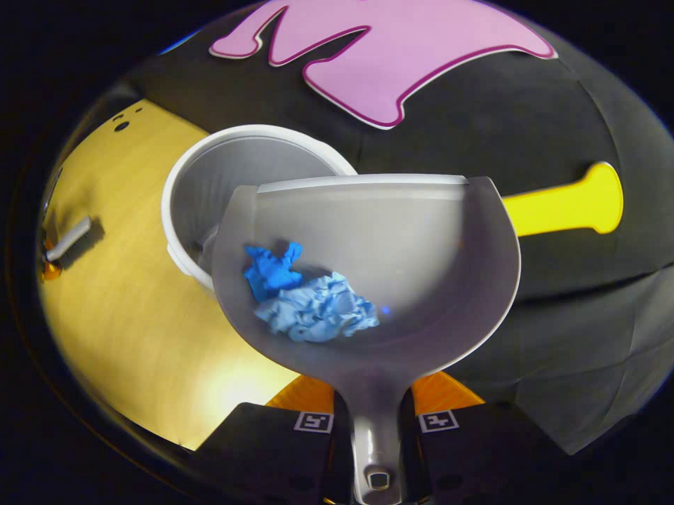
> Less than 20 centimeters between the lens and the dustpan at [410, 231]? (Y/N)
Y
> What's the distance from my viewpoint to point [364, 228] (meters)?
about 0.162 meters
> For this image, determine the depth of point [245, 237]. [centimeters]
about 16.5 centimeters
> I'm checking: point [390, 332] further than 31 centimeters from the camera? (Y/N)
N
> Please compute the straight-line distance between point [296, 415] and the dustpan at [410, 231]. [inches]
about 5.8 inches
